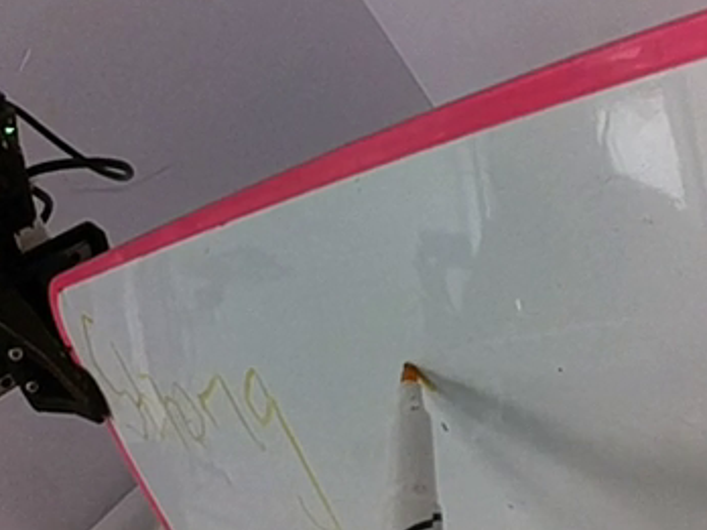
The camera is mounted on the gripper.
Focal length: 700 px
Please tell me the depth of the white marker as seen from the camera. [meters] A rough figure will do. 0.11
